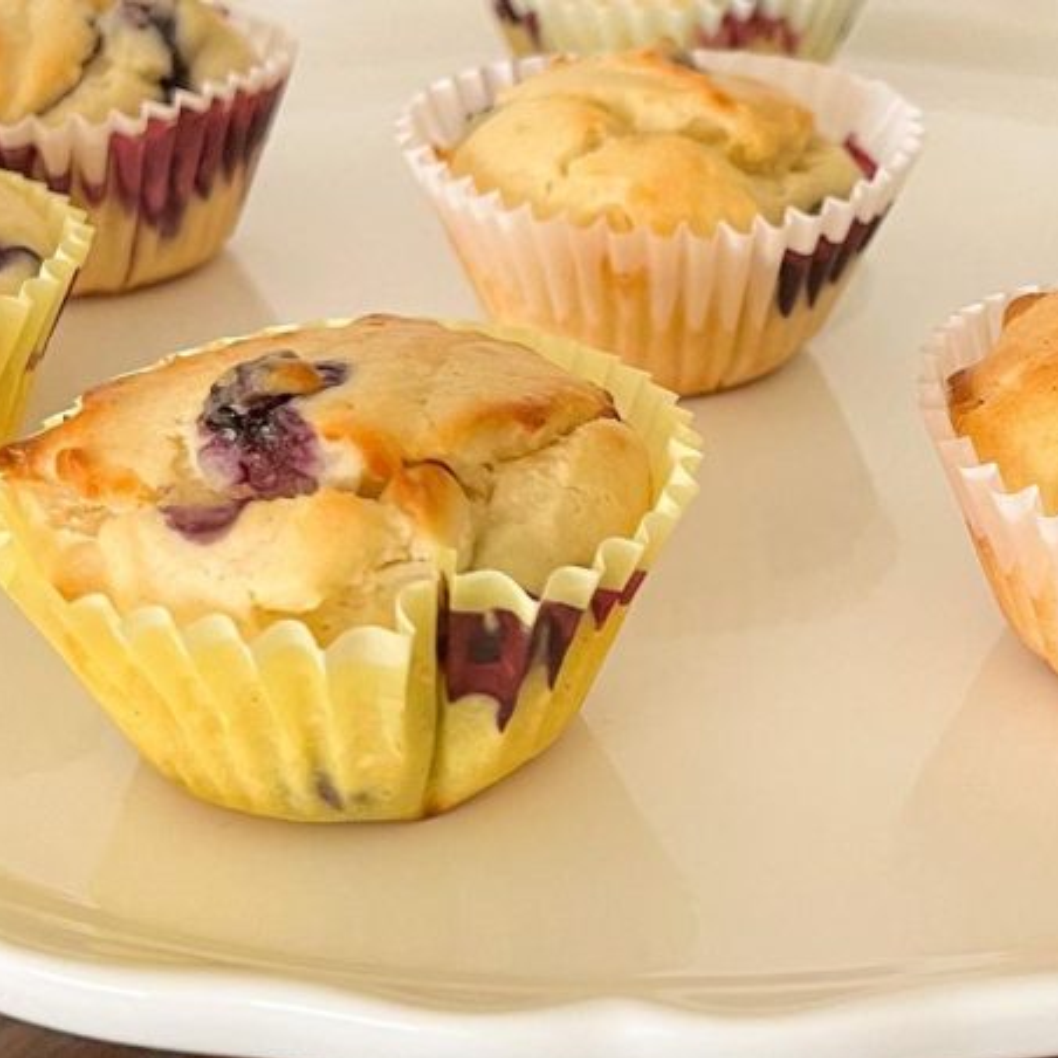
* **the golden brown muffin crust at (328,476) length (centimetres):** 6.3
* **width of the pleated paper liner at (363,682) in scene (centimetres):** 5.7
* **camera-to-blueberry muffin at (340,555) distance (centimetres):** 30.8
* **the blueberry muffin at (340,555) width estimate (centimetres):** 6.5
